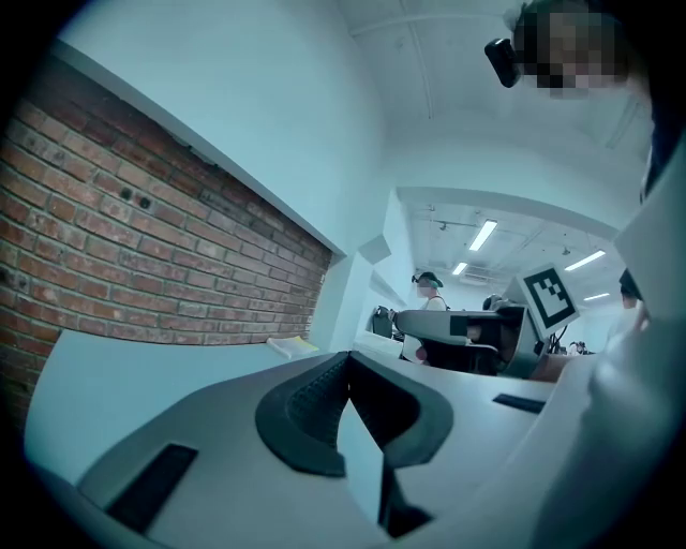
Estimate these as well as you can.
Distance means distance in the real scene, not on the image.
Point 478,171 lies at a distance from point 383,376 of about 171 cm.
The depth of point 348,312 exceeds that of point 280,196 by 62 cm.
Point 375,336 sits 188 cm from the camera.
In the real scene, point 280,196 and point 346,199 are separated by 55 cm, point to point.
